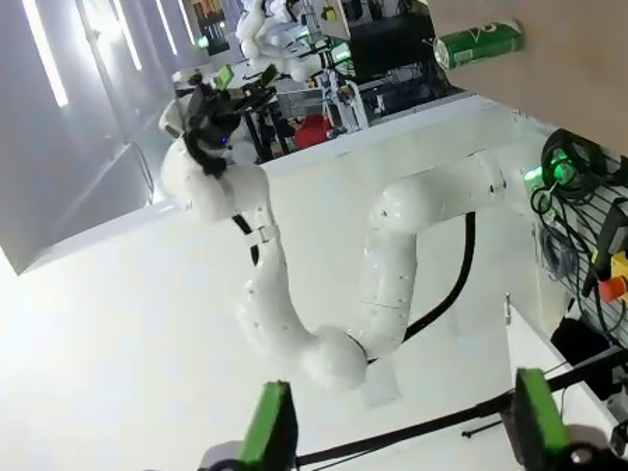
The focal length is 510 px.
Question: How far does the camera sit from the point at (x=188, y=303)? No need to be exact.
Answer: 7 ft

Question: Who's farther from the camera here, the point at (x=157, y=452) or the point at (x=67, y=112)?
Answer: The point at (x=67, y=112)

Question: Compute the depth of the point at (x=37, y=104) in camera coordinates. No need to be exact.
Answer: 8 ft

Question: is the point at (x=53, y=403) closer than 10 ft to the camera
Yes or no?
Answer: Yes

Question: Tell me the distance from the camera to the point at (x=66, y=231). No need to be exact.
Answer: 8 ft

